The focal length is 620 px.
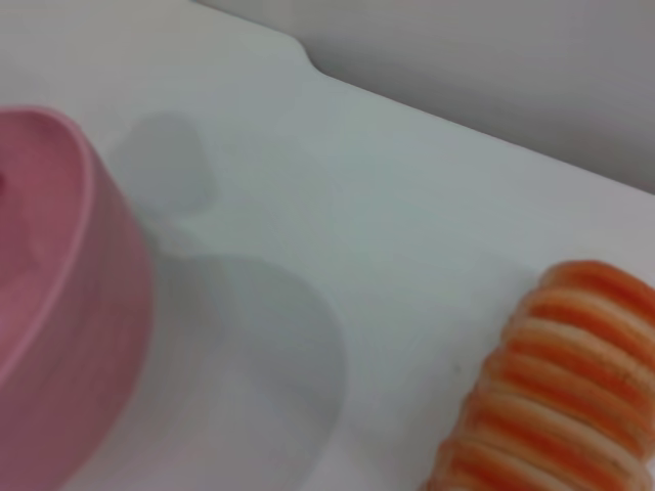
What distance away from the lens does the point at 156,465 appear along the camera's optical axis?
243 mm

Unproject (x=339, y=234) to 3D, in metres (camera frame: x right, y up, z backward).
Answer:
(0.002, 0.006, -0.312)

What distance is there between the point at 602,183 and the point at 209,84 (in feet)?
0.835

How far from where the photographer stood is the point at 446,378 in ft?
0.825

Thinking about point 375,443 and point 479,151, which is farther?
point 479,151

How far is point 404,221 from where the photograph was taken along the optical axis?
31.2cm

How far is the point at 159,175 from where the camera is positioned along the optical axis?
1.188 ft

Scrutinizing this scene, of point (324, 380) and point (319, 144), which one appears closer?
point (324, 380)

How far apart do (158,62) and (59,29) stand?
115mm

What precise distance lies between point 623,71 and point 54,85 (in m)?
0.367

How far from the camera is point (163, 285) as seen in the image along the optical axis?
12.03 inches

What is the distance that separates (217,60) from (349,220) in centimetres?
18.8

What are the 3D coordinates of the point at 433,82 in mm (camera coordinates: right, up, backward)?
(61, 102, -385)

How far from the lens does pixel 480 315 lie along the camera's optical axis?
0.882 feet

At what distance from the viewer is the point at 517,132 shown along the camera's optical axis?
1.216 ft

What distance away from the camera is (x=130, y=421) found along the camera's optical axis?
0.258 m

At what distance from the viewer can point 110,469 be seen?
9.65 inches

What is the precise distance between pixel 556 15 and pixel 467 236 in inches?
4.50

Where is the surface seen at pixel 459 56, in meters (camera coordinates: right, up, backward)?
(0.071, 0.109, -0.358)

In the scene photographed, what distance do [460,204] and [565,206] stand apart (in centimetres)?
5.0
